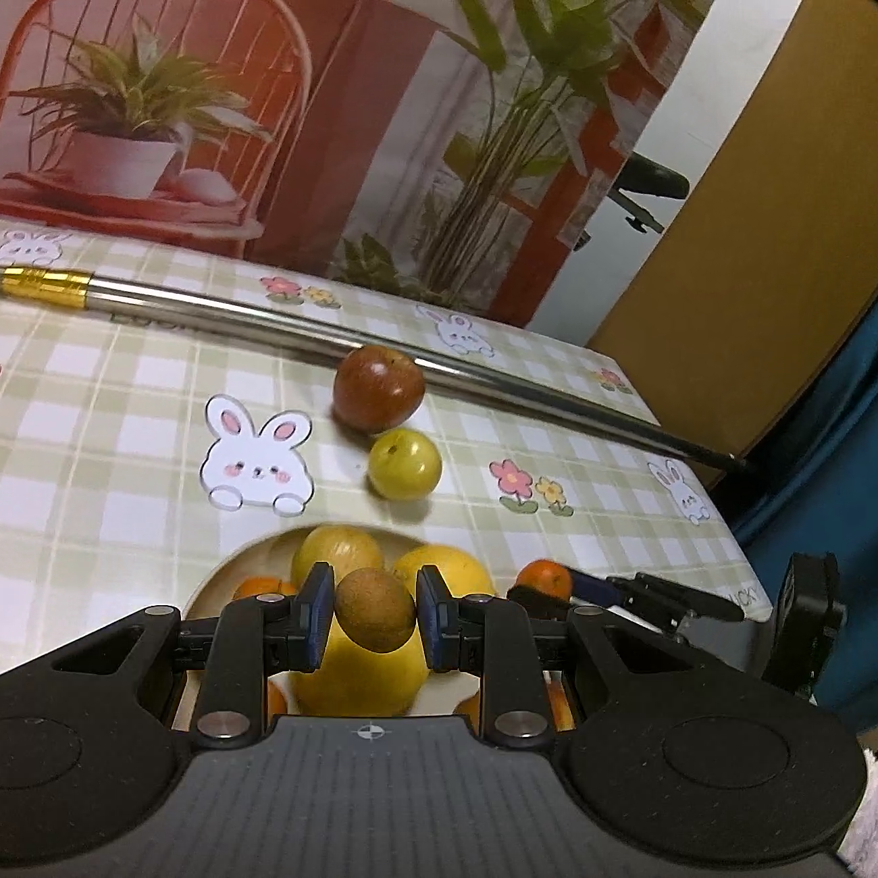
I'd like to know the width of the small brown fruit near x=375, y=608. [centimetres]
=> 2.0 centimetres
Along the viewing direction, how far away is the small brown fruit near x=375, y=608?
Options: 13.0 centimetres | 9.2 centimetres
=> 13.0 centimetres
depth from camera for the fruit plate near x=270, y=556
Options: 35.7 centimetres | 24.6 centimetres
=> 24.6 centimetres
